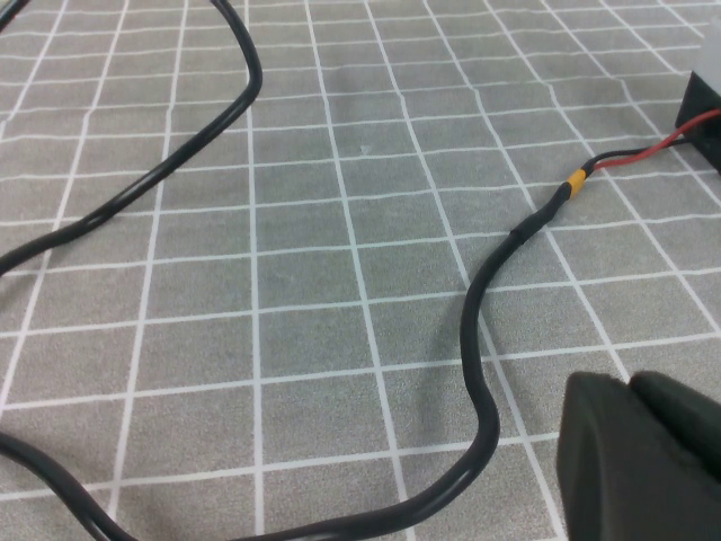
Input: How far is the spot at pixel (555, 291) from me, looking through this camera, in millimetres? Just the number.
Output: 299
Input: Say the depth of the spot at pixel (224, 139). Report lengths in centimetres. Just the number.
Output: 40.2
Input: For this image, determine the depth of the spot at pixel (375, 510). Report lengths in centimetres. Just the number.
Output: 23.1
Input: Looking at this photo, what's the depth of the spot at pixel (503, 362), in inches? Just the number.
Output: 10.7
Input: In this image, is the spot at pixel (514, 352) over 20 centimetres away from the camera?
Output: yes
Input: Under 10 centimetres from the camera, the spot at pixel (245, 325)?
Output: no
